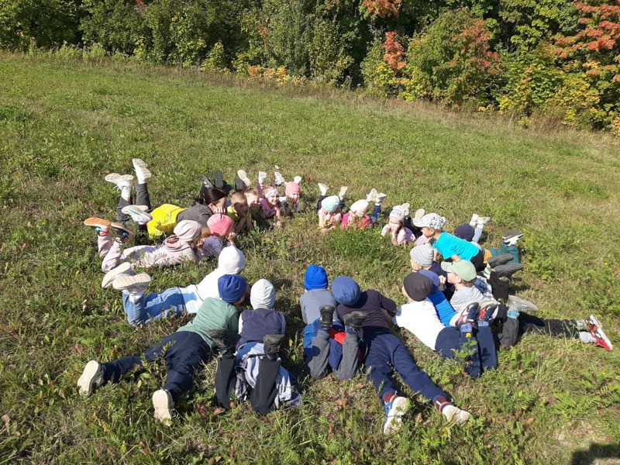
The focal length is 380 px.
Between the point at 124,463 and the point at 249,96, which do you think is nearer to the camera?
the point at 124,463

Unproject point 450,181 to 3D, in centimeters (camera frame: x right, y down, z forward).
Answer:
(347, -125, 938)

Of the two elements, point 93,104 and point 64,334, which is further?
point 93,104

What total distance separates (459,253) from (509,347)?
4.88ft

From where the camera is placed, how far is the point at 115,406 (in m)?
2.92

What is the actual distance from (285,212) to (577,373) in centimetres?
469

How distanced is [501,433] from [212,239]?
383 cm

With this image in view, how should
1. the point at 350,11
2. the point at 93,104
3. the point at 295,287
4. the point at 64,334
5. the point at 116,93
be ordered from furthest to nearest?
the point at 350,11, the point at 116,93, the point at 93,104, the point at 295,287, the point at 64,334

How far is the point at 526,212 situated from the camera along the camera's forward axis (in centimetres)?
797

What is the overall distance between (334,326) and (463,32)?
60.9ft

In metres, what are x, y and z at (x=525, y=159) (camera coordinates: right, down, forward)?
(6.95, -2.37, 12.30)

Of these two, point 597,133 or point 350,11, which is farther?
point 350,11

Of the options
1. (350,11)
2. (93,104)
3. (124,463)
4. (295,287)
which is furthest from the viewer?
(350,11)

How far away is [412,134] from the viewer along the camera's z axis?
13.5m

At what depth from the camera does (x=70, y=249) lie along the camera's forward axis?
4824 millimetres

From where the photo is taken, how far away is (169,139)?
9.54 m

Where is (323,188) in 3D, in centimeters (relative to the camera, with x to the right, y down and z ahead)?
(24, -78, 682)

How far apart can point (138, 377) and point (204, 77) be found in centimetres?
1894

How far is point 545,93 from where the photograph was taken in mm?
21188

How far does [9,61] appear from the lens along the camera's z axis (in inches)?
640

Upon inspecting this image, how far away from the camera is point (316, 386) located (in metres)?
3.50

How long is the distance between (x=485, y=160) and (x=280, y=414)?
10.8m

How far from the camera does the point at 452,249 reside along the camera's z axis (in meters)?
5.28
